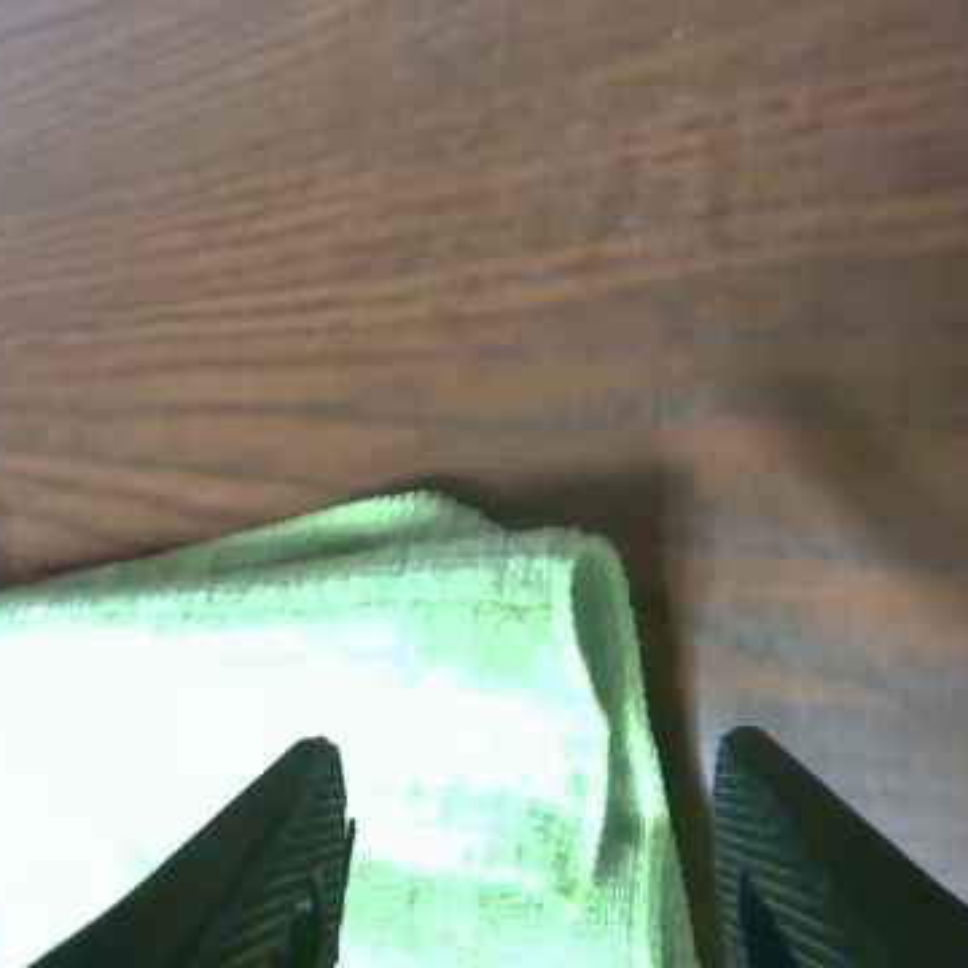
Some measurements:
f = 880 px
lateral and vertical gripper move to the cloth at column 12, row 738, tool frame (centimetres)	left: 13.2 and down: 8.5
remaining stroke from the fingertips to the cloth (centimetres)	10.6
